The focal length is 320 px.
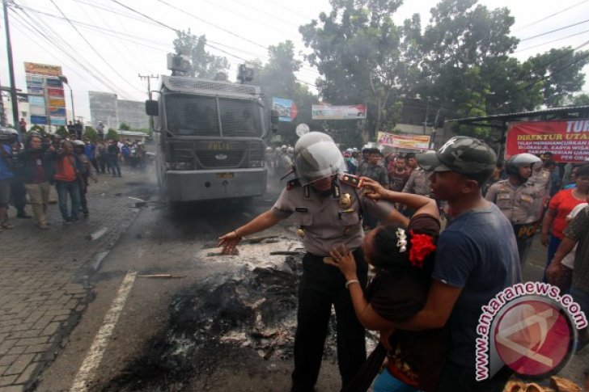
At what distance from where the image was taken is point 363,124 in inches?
855

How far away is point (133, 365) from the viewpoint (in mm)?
2642

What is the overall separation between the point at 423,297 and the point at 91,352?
295 centimetres

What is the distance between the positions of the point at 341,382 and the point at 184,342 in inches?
57.3

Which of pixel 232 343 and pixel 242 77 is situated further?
pixel 242 77

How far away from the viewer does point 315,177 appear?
205cm

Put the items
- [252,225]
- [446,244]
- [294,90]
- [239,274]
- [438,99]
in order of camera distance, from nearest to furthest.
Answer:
1. [446,244]
2. [252,225]
3. [239,274]
4. [438,99]
5. [294,90]

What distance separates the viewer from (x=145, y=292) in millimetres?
3937

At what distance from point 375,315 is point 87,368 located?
2.57m

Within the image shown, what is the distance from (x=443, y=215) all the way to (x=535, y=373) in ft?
16.8

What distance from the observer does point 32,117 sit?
2212 centimetres

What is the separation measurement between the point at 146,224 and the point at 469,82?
20338 millimetres

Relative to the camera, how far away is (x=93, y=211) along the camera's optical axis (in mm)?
8365

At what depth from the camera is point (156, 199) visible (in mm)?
10561

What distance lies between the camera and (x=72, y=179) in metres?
6.82

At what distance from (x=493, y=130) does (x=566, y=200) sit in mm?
20116

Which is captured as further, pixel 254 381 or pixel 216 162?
pixel 216 162

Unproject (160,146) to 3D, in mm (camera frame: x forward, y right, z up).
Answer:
(7640, -3237, 1191)

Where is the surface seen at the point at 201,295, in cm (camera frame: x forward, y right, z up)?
(370, -110, -117)

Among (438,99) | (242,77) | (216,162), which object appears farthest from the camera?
(438,99)

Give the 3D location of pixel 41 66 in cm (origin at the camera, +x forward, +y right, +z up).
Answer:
(2598, -2078, 1063)

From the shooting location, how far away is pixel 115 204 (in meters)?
9.50
